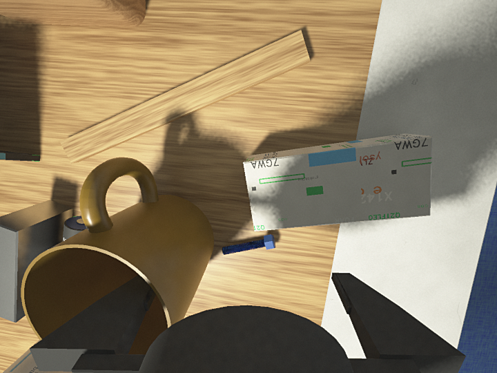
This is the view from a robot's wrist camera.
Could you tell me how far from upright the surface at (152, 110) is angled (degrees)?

90

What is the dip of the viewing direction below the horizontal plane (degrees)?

73

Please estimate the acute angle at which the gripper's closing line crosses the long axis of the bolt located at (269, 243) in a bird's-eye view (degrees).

17

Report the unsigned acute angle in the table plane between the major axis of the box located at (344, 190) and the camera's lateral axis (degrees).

9

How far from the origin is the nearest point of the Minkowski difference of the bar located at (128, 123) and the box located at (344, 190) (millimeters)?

38

